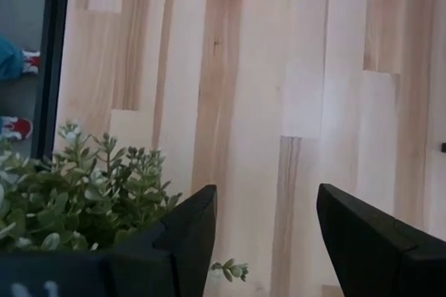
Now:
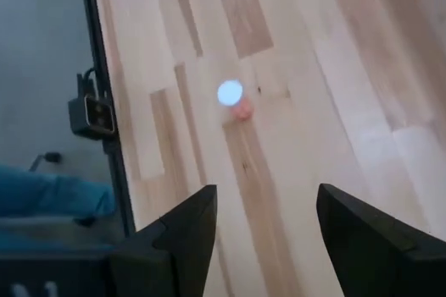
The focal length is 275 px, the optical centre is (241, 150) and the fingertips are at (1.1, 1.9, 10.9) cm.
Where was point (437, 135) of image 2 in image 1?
[396, 88]
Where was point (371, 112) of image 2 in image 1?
[354, 43]
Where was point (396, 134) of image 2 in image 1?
[366, 73]
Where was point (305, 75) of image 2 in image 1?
out of view
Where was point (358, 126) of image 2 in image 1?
[337, 51]
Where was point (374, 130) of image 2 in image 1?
[349, 61]
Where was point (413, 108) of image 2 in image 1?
[389, 56]
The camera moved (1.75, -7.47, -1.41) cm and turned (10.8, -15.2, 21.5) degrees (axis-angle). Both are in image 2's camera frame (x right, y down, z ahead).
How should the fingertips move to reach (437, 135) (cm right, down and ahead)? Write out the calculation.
In image 1: (396, 88)
Lens distortion: small
With the camera's turn undone = (396, 88) rotated by (-10.8, 15.2, -21.5) degrees = (467, 59)
Shift in y = 59 - 135 = -76 px
Pixels from centre = 59 - 150 = -91 px
Depth = (focal length × move down - pixels from centre × move ahead) / shift = (275 × (-7.47) - (-91) × (-1.41)) / (-76) = (-2054.25 - 128.31) / (-76) = -2182.56 / (-76) = 28.7 cm
Right of the camera ≈ 20.7 cm
Down from the camera ≈ -1.5 cm
From the fingertips = (right, down, depth) - fingertips = (20.7, -1.5, 28.7) - (1.1, 1.9, 10.9) = (19.6, -3.4, 17.8) cm
Would closing now pinch that exact spot? no
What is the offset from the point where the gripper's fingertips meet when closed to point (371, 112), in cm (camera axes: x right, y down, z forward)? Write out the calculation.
In image 1: (354, 43)
Lens distortion: small
With the camera's turn undone = (354, 43) rotated by (-10.8, 15.2, -21.5) degrees = (394, 39)
Shift in y = 39 - 112 = -73 px
Pixels from centre = 39 - 150 = -111 px
Depth = (focal length × move down - pixels from centre × move ahead) / shift = (275 × (-7.47) - (-111) × (-1.41)) / (-73) = (-2054.25 - 156.51) / (-73) = -2210.76 / (-73) = 30.3 cm
Right of the camera = (x - centre x) × depth / focal length = (371 - 241) × 30.3 / 275 = 14.3 cm
Down from the camera = (y - centre y) × depth / focal length = (112 - 150) × 30.3 / 275 = -4.2 cm
From the fingertips = (right, down, depth) - fingertips = (14.3, -4.2, 30.3) - (1.1, 1.9, 10.9) = (13.2, -6.1, 19.4) cm
Would closing now pinch that exact spot? no
